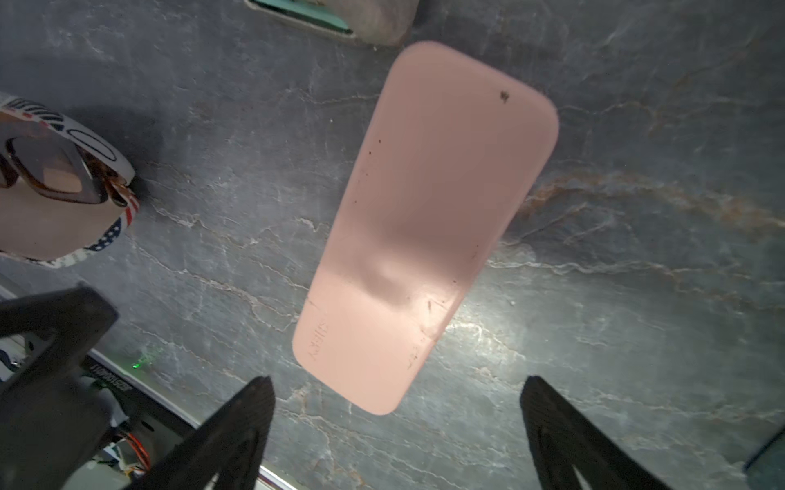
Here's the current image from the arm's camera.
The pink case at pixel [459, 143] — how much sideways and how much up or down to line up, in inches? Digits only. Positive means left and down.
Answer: -0.9, -2.8
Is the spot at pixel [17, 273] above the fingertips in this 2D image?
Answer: yes
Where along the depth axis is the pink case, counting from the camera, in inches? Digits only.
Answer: 3.9
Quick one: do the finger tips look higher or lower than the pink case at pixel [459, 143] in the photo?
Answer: lower
